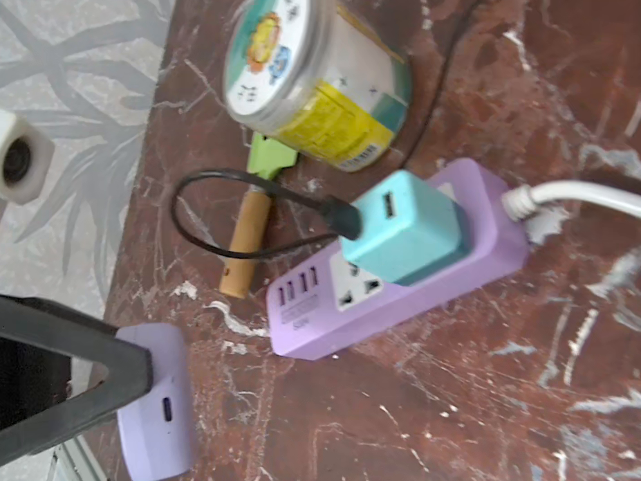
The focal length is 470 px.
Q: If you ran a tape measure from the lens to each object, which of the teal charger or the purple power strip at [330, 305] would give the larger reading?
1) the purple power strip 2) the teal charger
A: 1
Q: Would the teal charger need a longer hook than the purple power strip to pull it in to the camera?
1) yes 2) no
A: 2
